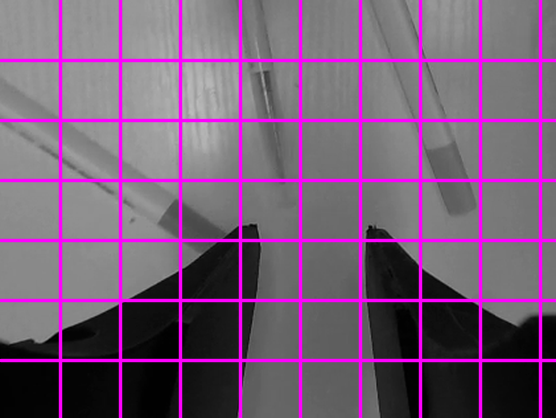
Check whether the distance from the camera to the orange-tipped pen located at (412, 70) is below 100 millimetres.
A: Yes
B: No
B: No
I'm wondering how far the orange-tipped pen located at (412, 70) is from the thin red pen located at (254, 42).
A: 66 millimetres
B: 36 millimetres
A: 66 millimetres
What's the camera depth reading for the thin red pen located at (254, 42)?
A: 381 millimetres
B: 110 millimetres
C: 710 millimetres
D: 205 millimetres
D: 205 millimetres
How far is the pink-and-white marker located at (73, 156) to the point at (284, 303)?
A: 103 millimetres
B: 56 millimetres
A: 103 millimetres
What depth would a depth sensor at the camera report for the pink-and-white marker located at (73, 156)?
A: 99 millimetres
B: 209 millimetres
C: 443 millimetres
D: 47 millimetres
B: 209 millimetres
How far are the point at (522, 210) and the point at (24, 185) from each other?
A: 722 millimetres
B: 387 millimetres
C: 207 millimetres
C: 207 millimetres
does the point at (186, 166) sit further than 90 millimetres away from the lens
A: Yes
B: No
A: Yes
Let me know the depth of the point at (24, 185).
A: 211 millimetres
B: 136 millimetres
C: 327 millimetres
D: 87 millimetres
A: 211 millimetres
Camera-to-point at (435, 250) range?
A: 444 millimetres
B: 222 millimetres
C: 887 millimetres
B: 222 millimetres
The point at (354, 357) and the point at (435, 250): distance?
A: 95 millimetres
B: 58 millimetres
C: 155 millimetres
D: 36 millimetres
B: 58 millimetres
